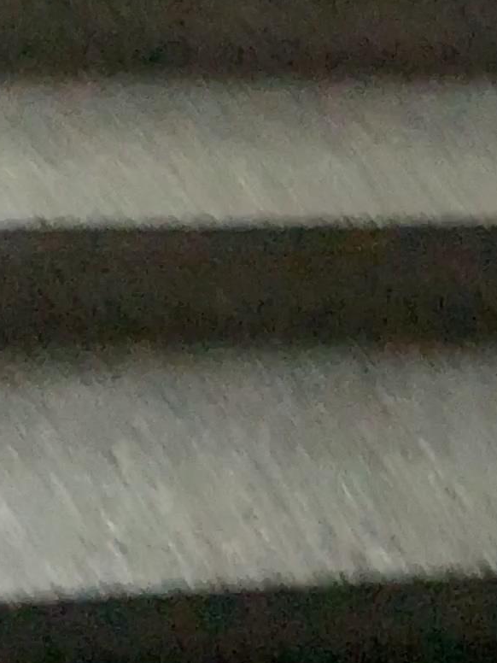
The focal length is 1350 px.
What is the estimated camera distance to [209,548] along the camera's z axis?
1.17 metres

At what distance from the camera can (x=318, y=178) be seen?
4.48 feet

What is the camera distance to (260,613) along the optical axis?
1.21m

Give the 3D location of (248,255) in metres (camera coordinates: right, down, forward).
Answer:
(0.00, -0.08, 1.35)

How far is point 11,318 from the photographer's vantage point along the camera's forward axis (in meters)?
1.35

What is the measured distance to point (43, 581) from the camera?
1167 millimetres

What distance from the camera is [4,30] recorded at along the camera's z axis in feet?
4.80

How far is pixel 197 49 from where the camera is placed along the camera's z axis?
150cm

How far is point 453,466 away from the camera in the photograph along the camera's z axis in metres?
1.24

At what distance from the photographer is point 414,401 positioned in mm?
1315
